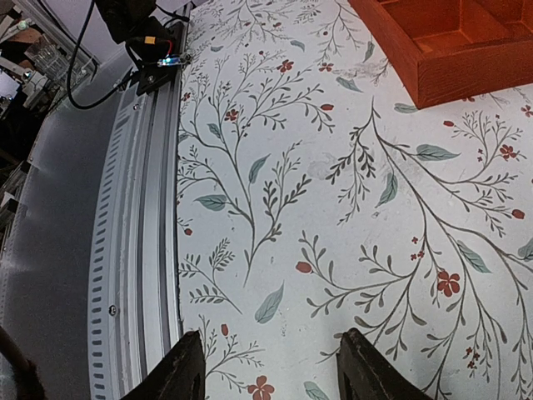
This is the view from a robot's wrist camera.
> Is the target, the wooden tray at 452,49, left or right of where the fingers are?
Right.
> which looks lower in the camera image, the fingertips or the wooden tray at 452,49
The fingertips.
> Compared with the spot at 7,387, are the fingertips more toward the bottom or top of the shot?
Top.
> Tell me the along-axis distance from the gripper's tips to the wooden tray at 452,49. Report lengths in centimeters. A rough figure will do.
11 centimeters.
